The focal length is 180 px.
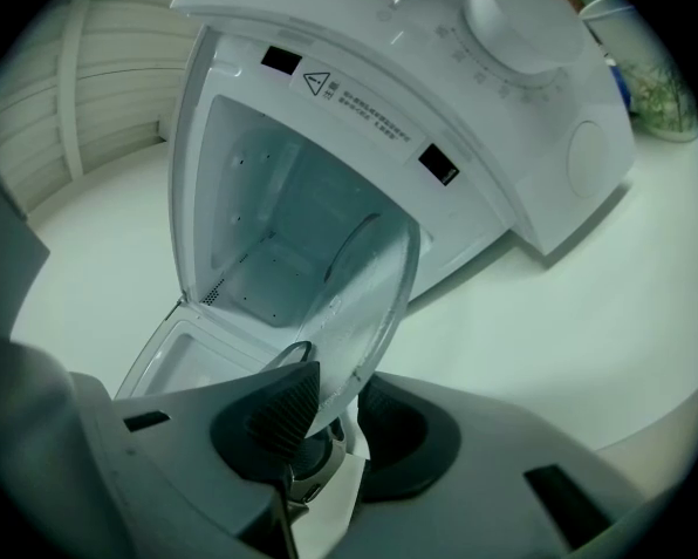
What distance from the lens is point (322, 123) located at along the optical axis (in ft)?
0.25

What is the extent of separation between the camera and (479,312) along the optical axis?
10.5cm

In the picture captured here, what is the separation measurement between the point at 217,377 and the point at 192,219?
0.22 meters

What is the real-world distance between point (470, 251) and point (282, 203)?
0.38m

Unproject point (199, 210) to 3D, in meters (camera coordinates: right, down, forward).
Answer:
(-0.139, -0.065, 0.130)

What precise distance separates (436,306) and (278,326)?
262 millimetres

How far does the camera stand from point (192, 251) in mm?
158

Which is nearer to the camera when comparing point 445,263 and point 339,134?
point 339,134

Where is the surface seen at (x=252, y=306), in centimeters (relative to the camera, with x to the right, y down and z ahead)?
(-17.6, 4.9, 29.7)

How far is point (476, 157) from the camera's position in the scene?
0.07m

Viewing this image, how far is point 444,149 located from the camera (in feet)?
0.23

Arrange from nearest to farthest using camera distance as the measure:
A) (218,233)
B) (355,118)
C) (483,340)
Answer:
1. (355,118)
2. (483,340)
3. (218,233)

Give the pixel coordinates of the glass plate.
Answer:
(369, 288)

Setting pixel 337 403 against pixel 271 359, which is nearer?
pixel 337 403

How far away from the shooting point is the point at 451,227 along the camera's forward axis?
0.329 feet

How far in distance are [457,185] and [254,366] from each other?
322mm

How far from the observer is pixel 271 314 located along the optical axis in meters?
0.31

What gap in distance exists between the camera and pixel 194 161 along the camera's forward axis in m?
0.09
